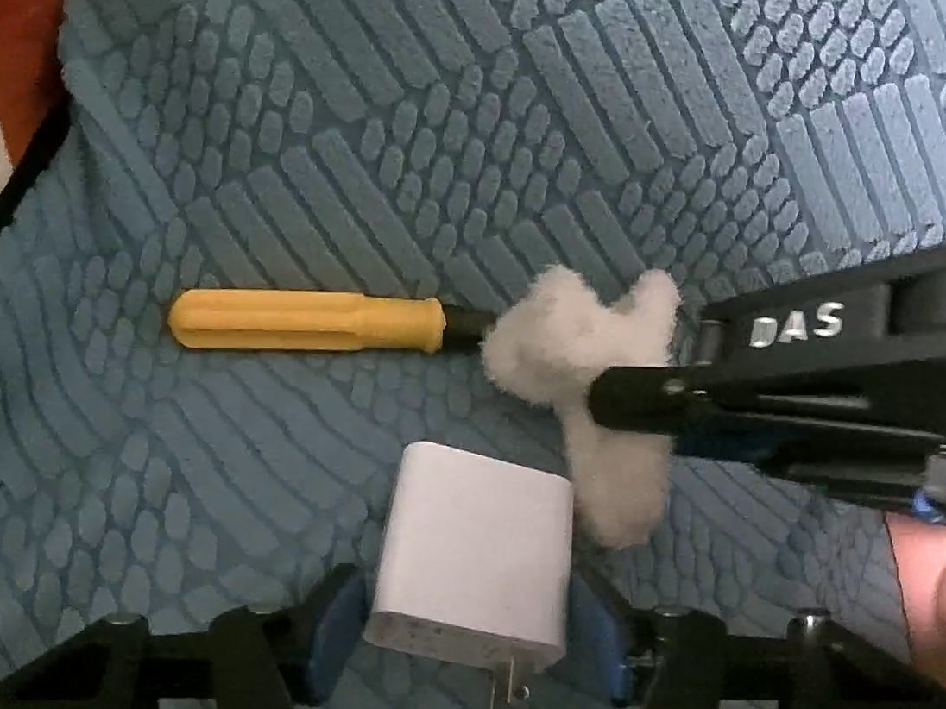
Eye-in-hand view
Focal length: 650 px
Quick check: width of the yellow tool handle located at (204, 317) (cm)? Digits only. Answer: 2.0
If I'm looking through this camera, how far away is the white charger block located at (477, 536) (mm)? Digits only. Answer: 168
